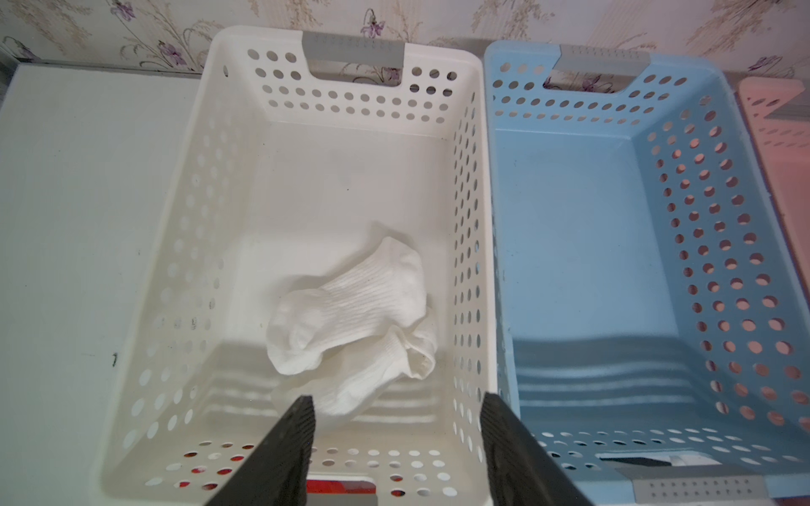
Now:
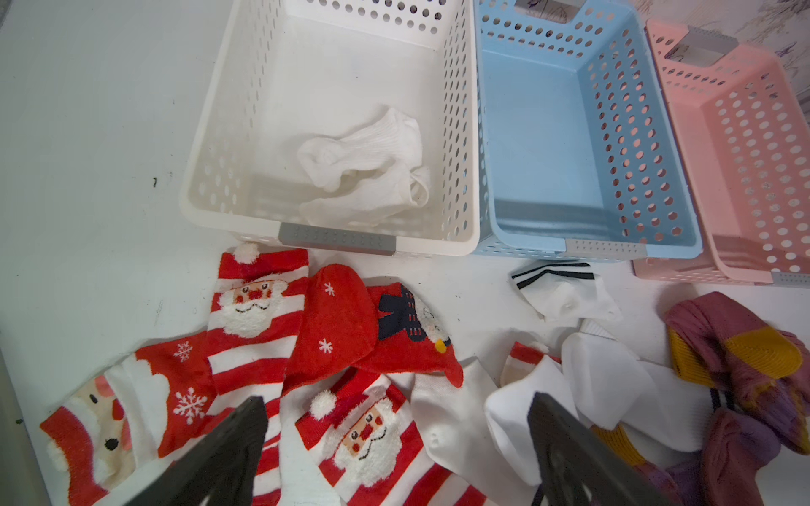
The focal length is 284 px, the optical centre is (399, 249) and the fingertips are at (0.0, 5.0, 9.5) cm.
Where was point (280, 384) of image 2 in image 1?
out of view
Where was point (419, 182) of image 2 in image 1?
[419, 351]
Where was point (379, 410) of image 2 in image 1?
out of view
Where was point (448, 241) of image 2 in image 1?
[452, 497]
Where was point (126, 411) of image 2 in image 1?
out of view
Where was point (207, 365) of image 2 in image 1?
out of view
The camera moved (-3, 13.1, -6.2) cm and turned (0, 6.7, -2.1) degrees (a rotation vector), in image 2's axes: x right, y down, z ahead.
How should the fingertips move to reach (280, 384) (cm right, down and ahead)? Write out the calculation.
In image 1: out of view, so can't triangulate
Depth by eye: about 19.7 cm
Right of the camera: about -8.3 cm
Down from the camera: about 8.8 cm
From the fingertips = (right, down, depth) - fingertips = (-8.3, 8.8, 19.7) - (0.0, 5.0, 9.5) = (-8.3, 3.8, 10.2) cm
Is that point where the fingertips would close? no
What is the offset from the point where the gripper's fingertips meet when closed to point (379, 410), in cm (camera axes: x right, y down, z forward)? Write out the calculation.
In image 1: out of view, so can't triangulate
Depth by eye: about 23.4 cm
Right of the camera: about -1.6 cm
Down from the camera: about 12.5 cm
From the fingertips = (right, down, depth) - fingertips = (-1.6, 12.5, 23.4) - (0.0, 5.0, 9.5) = (-1.6, 7.5, 13.9) cm
Is that point where the fingertips would close? no
